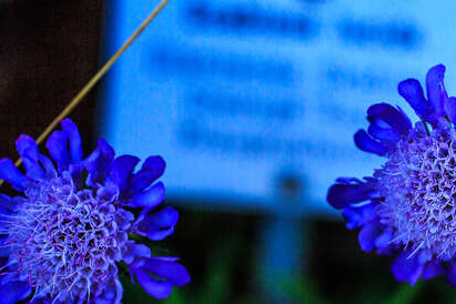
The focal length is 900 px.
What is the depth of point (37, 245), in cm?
20.4
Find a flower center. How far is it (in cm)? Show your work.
Position in the image: (67, 240)
Opposite edges: (18, 205), (115, 274)
Size in the image = √((115 - 18)² + (274 - 205)²) = 119 px
Actual size ≈ 2.7 cm
Distance from the camera = focal length · actual size / size in the image = 900 · 2.7 / 119 = 20.4 cm
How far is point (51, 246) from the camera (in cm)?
20.6
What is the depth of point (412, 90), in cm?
19.8
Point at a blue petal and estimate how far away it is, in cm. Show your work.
Position in the image: (166, 270)
Opposite edges: (141, 260), (189, 279)
Size in the image = √((189 - 141)² + (279 - 260)²) = 52 px
Actual size ≈ 1.1 cm
Distance from the camera = focal length · actual size / size in the image = 900 · 1.1 / 52 = 19.0 cm
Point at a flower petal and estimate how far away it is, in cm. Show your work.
Position in the image: (436, 88)
Opposite edges: (435, 66), (439, 114)
Size in the image = √((439 - 435)² + (114 - 66)²) = 48 px
Actual size ≈ 1.1 cm
Distance from the camera = focal length · actual size / size in the image = 900 · 1.1 / 48 = 20.6 cm
